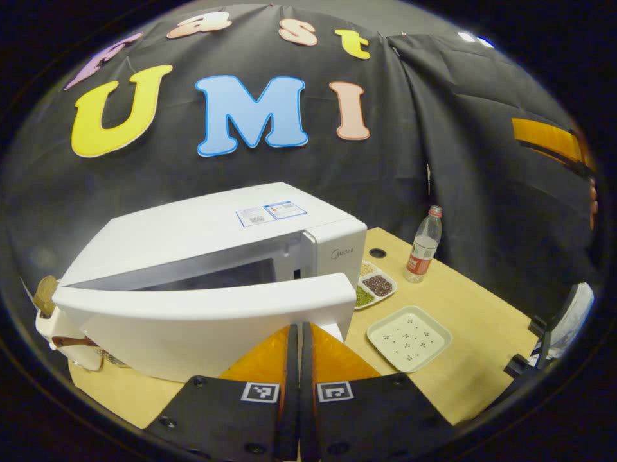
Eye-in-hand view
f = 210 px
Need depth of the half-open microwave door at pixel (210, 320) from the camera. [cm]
11.2 centimetres
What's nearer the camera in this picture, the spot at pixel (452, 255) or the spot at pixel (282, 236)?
the spot at pixel (282, 236)
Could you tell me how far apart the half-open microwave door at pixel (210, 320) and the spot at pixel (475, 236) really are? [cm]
98.8 centimetres
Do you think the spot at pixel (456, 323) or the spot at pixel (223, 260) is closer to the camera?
the spot at pixel (223, 260)
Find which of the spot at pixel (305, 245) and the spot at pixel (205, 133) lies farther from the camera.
the spot at pixel (205, 133)
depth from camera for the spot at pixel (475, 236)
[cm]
68.4 centimetres
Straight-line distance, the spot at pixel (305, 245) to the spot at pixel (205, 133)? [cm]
49.6 centimetres
